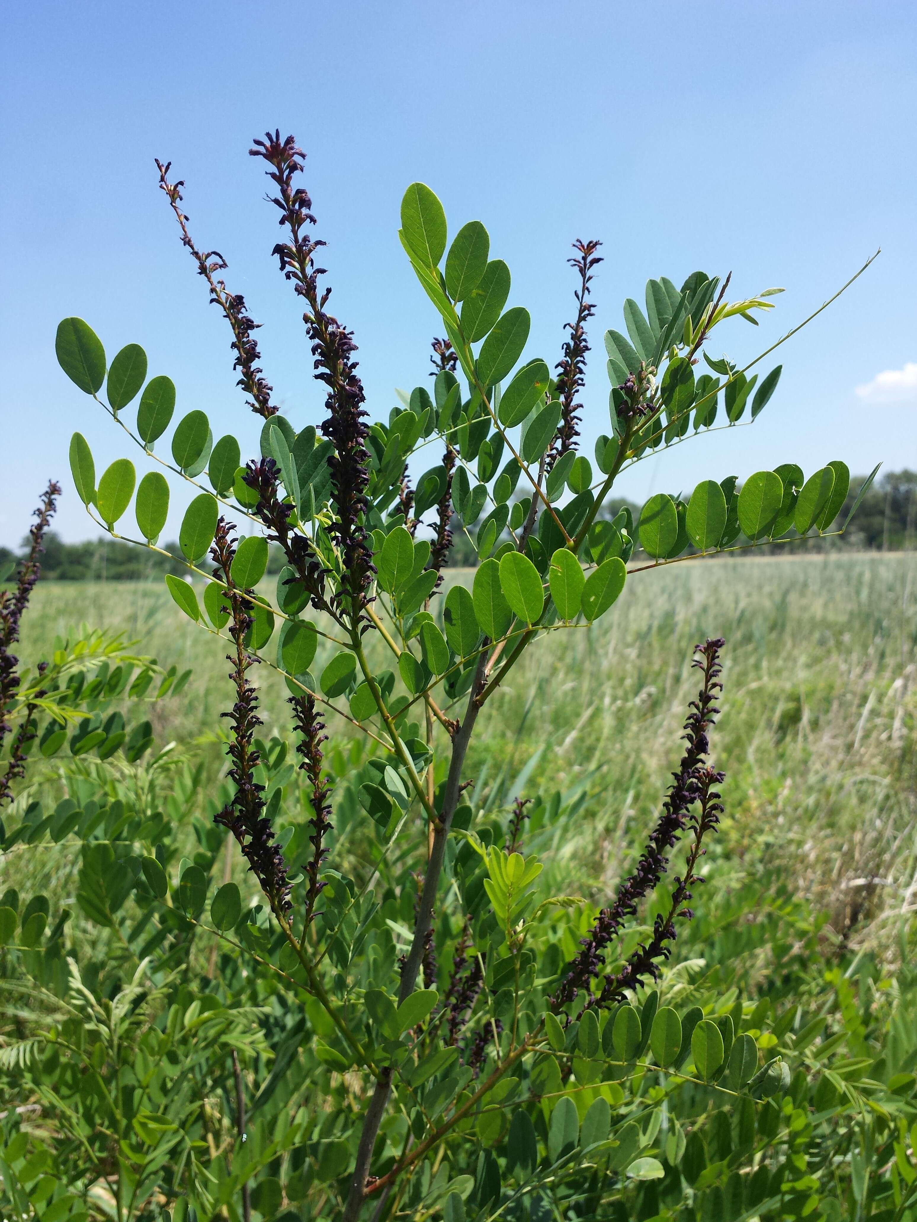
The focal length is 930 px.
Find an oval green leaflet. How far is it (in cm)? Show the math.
Position in the image: (423, 224)
Edge pixels: (416, 182), (432, 266)
Size in pixels = sqrt((432 - 416)**2 + (266 - 182)**2) = 86 px
True size ~ 3.3 cm
Depth = focal length * true size / size in pixels = 930 * 3.3 / 86 = 35.7 cm
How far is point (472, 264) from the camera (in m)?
0.364
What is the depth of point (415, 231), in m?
0.357
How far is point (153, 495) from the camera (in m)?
0.396
